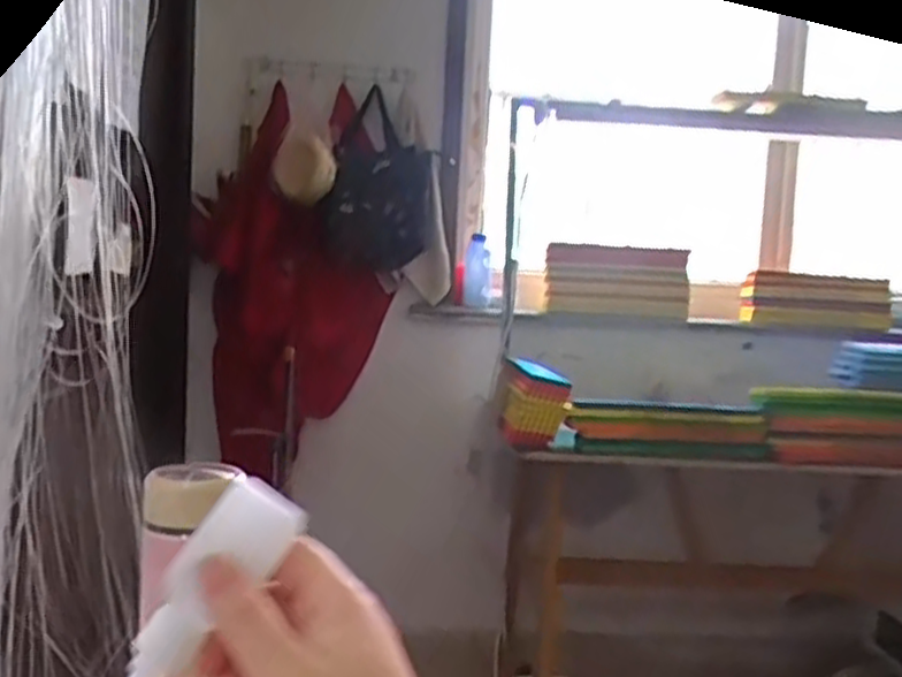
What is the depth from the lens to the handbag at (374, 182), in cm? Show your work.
Opposite edges: (379, 87), (337, 256)
Real span across the view ≈ 35.7 cm
Apparent span = √((379 - 337)² + (256 - 87)²) = 174 px
Focal length ≈ 860 px
Depth = focal length × real span / apparent span = 860 × 35.7 / 174 = 176.4 cm
